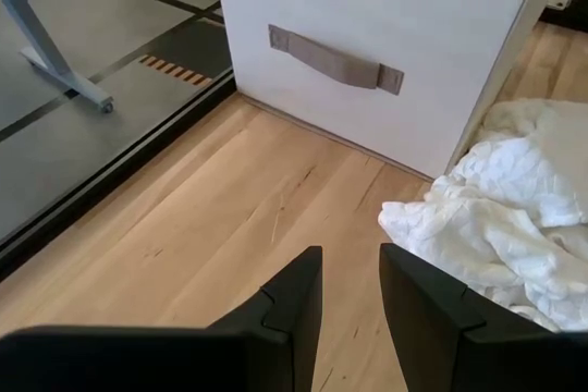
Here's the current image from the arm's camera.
In this image, is the strap handle located at column 335, row 57 narrower than 38 mm?
a: Yes
b: No
Answer: a
How far away does the white garment located at column 553, row 218 sit from the point where this was shot?
a: 450 mm
b: 268 mm
Answer: b
Could you estimate how far the strap handle located at column 335, row 57 is from the camera?
a: 323 mm
b: 166 mm
Answer: a
